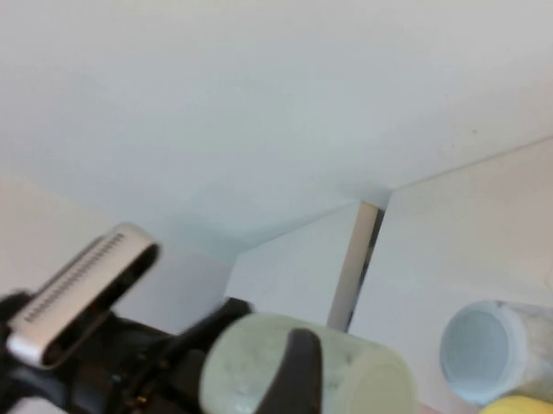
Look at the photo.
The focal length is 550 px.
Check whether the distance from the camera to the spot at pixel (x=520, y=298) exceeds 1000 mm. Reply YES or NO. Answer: NO
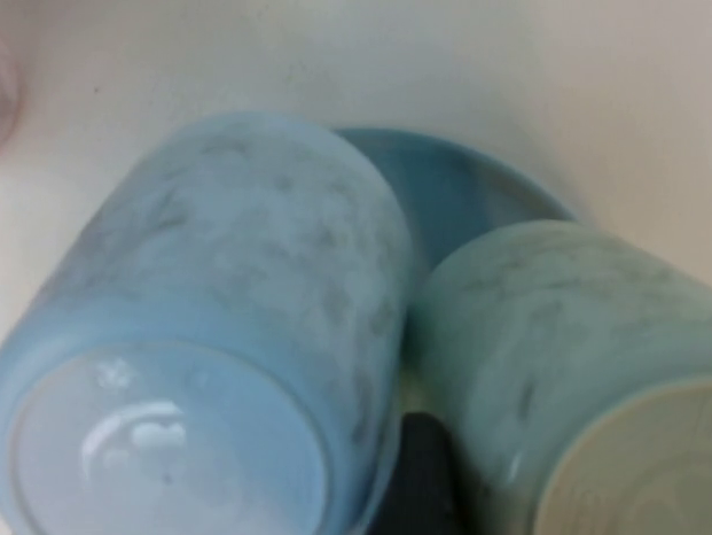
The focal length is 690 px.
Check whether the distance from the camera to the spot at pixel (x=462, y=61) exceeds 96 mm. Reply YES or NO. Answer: YES
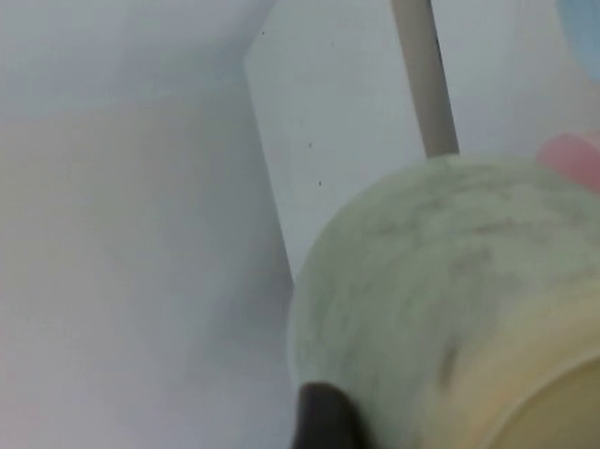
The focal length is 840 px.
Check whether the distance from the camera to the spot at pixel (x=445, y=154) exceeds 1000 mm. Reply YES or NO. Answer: NO
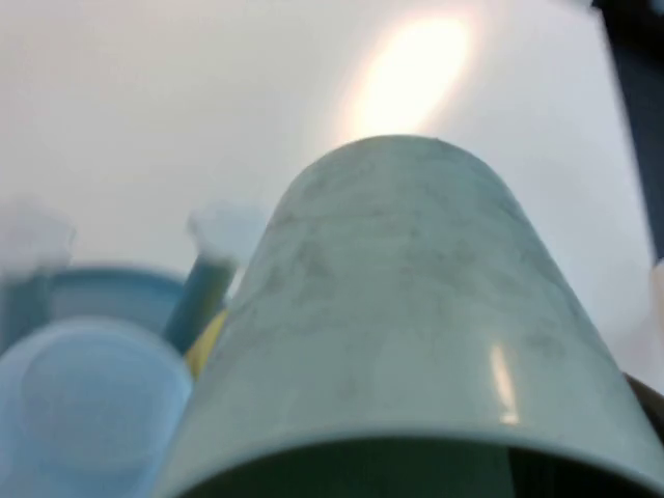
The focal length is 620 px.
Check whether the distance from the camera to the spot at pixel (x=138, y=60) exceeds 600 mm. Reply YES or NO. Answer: NO
